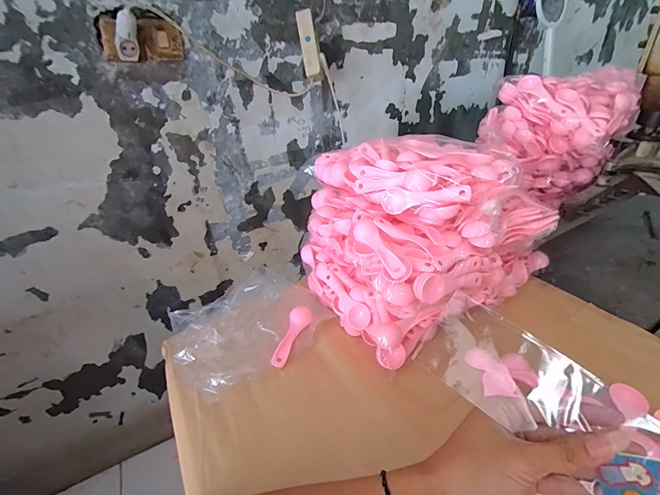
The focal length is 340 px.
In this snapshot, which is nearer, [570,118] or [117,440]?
[570,118]

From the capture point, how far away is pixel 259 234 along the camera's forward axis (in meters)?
1.136

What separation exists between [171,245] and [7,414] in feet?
2.386

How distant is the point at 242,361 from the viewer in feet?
1.524

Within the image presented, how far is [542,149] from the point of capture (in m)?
0.634

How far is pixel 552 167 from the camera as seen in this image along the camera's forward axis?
0.652 meters

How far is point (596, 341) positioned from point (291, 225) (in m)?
0.889

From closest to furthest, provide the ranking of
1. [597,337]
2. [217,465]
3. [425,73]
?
[217,465]
[597,337]
[425,73]

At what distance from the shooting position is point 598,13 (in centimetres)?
151.2

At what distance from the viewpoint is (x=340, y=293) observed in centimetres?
52.3

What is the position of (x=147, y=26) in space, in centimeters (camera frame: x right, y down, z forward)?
(-42.6, -51.7, 78.8)

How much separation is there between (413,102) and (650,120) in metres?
0.694

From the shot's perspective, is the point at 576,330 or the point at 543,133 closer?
the point at 576,330

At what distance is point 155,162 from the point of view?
916 mm

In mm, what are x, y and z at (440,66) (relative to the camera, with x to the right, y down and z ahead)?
(395, -648, 1208)

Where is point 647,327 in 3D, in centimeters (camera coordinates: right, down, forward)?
(47.4, 11.9, 50.3)

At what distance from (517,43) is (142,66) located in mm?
1336

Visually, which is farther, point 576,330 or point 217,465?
point 576,330

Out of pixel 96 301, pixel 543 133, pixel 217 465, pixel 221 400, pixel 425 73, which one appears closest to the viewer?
pixel 217 465

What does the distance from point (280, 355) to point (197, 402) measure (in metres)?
0.120

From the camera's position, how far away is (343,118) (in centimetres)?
109.4

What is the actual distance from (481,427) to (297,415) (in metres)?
0.246

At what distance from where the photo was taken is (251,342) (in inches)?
19.17
